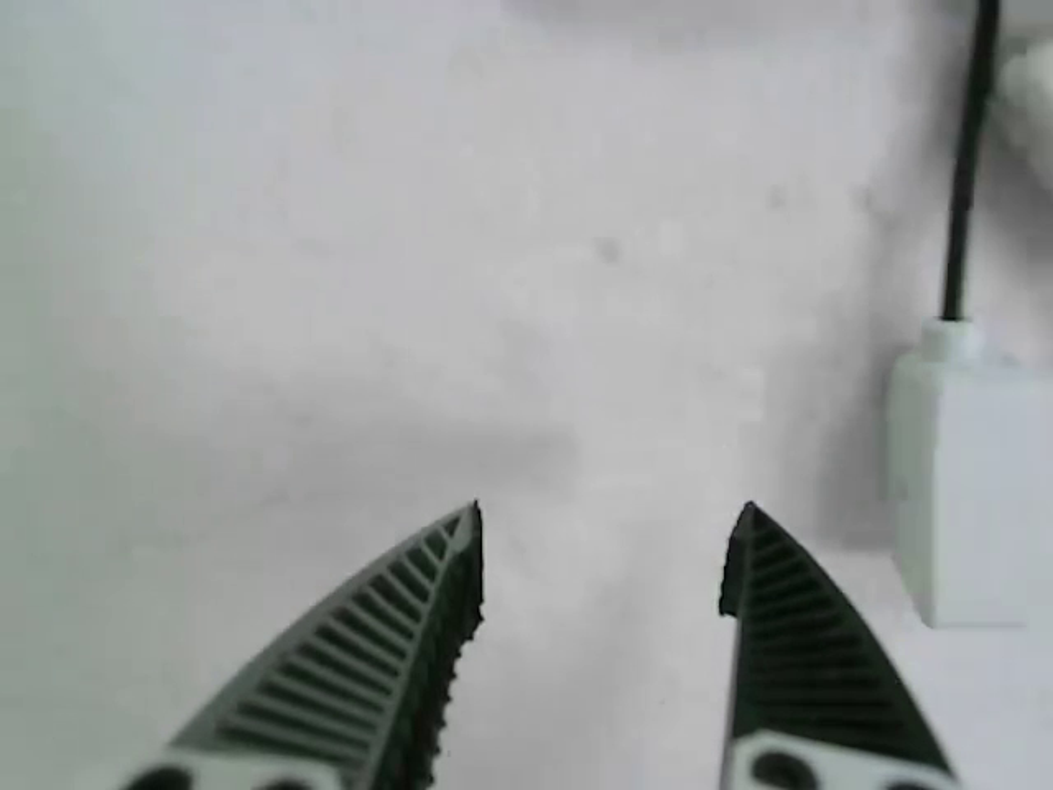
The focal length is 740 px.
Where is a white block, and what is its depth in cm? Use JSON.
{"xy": [971, 464], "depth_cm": 13.6}
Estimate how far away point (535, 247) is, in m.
0.15
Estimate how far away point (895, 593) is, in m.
0.17
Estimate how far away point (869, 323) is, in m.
0.15
